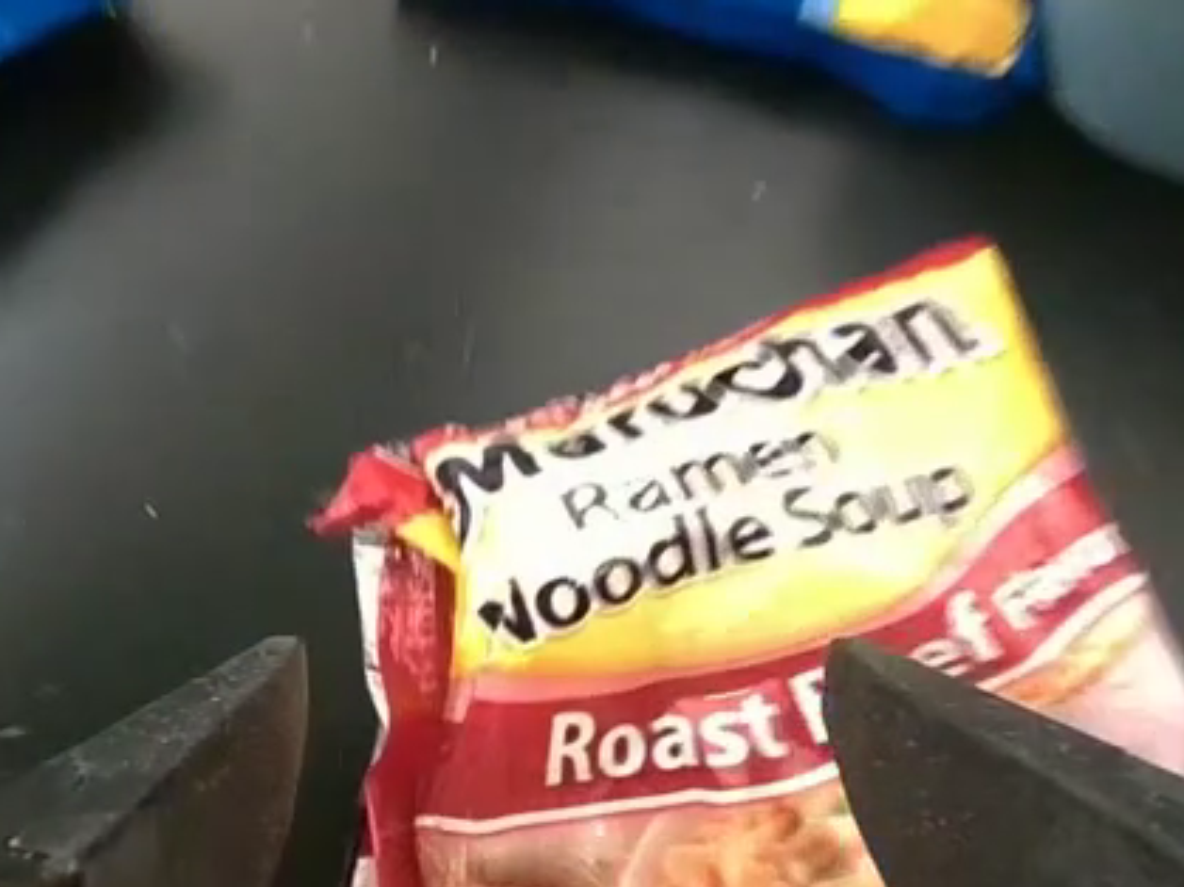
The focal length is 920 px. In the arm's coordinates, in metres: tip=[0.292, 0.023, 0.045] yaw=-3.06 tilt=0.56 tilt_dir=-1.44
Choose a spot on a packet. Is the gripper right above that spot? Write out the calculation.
Packet: pixel (625, 552)
Going straight down, the gripper lands at: (564, 680)
Error right in the image ≈ 0.009 m
Error up in the image ≈ 0.017 m
Image right, in the arm's axes = (cos(yaw), sin(yaw)) = (cos(-3.06), sin(-3.06)) = (-0.997, -0.082)
Image up, in the arm's axes = (-sin(yaw), cos(yaw)) = (0.082, -0.997)
Move = error right × image right + error up × image up = 0.009 × (-0.997, -0.082) + 0.017 × (0.082, -0.997) = (-0.008, -0.018) m
Target = tip + move = (0.292, 0.023) + (-0.008, -0.018) = (0.284, 0.005) m
Length of the move = √((-0.008)² + (-0.018)²) = 0.01970 m
Lined up (within 0.02 m)? 0.01970 < 0.02, so yes
